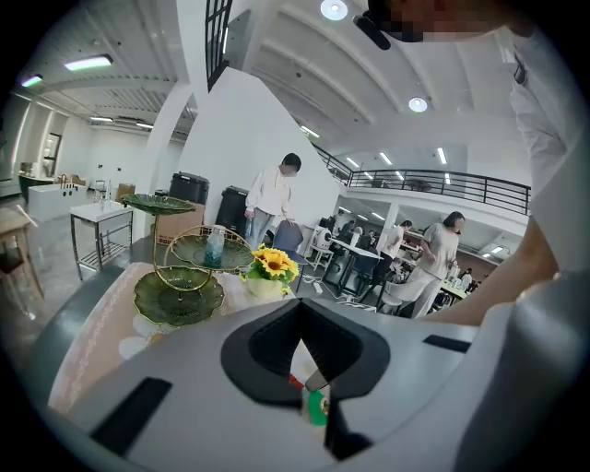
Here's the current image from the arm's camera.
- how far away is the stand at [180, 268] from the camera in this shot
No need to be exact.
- Around 0.37 meters.
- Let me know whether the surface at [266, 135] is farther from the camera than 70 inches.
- Yep
